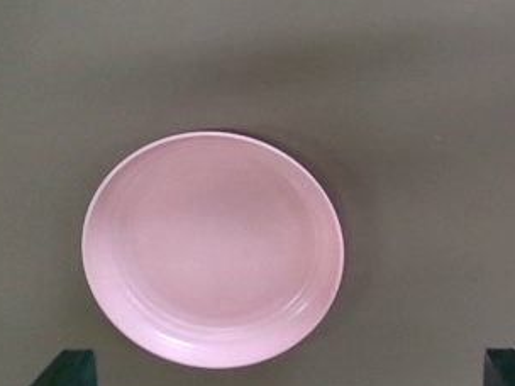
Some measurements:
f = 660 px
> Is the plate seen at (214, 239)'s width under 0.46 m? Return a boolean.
true
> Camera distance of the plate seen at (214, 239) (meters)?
0.523 m from the camera.
